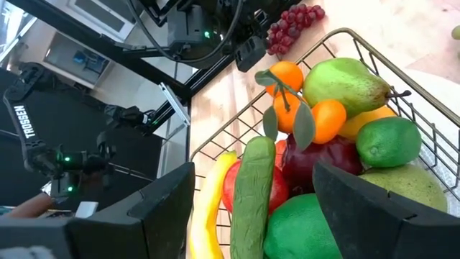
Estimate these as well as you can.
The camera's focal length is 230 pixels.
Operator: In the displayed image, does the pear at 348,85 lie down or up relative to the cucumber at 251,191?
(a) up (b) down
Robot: a
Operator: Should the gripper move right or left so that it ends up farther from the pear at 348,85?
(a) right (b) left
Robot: b
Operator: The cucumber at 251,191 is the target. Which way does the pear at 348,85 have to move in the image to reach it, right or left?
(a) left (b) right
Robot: a
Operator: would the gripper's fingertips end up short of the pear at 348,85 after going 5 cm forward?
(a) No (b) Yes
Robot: b
